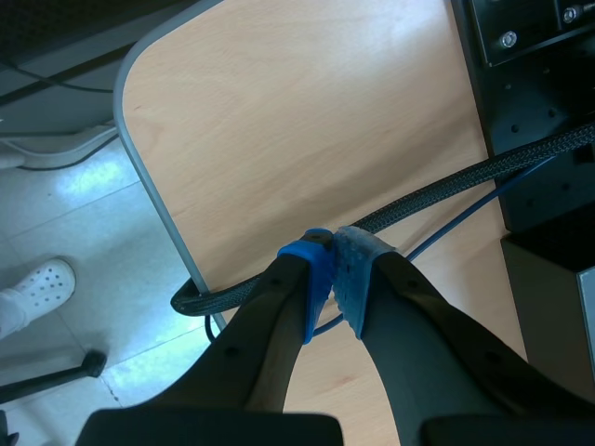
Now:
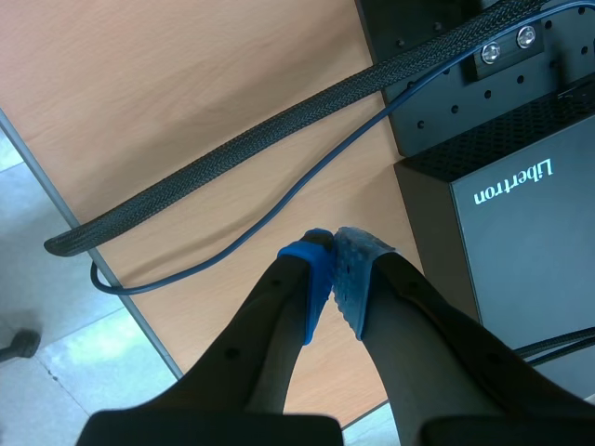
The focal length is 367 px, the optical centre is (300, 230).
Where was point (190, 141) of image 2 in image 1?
[312, 217]
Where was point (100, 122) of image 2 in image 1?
[236, 200]
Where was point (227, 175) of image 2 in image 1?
hidden
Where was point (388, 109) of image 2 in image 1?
[499, 190]
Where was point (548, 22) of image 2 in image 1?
out of view
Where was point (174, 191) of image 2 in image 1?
hidden
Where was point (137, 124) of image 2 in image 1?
[267, 201]
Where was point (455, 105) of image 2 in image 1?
[566, 183]
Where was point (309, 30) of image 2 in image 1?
[428, 117]
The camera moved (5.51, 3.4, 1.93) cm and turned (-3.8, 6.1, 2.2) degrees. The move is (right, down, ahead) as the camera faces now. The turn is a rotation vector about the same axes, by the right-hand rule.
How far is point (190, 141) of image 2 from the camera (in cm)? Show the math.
Same point in image 1: (312, 217)
Lens distortion: small
Corrected for the turn = (312, 217) rotated by (3.8, -6.1, -2.2) degrees = (272, 193)
Parallax in x = 272 - 190 = 82 px
Pixels from centre = 272 - 300 = -28 px
Depth = (focal length × move right - pixels from centre × move ahead) / parallax = (367 × 5.51 - (-28) × 1.93) / 82 = (2022.17 - (-54.04)) / 82 = 2076.21 / 82 = 25.3 cm
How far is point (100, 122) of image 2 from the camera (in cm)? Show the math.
Same point in image 1: (236, 200)
Lens distortion: small
Corrected for the turn = (236, 200) rotated by (3.8, -6.1, -2.2) degrees = (193, 178)
Parallax in x = 193 - 100 = 93 px
Pixels from centre = 193 - 300 = -107 px
Depth = (focal length × move right - pixels from centre × move ahead) / parallax = (367 × 5.51 - (-107) × 1.93) / 93 = (2022.17 - (-206.51)) / 93 = 2228.68 / 93 = 24.0 cm
